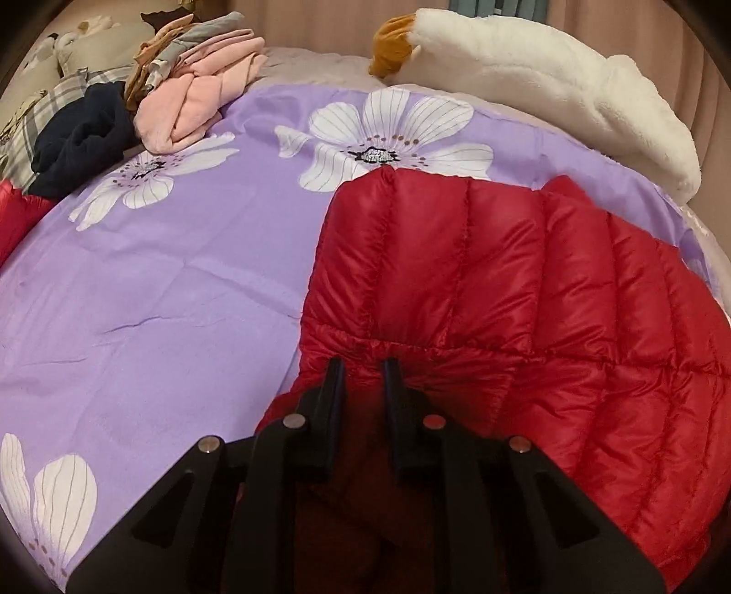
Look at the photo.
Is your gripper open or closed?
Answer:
Your gripper is partly open, with a narrow gap between the fingertips.
Does the camera see the spot at (x=388, y=158) from a shorter distance than the purple flowered bed sheet at (x=160, y=297)? True or false?
Answer:
false
Would you say the spot at (x=238, y=318) is behind the spot at (x=407, y=460), depth-wise, from the camera's view? True or false?
Answer:
true
Checking: how far is the spot at (x=308, y=397) from my camera right now? Answer in a sentence.
Answer:
The scene depth at the spot at (x=308, y=397) is 9.3 centimeters.
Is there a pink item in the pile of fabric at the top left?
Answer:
Yes, there is.
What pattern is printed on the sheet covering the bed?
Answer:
Large white flowers
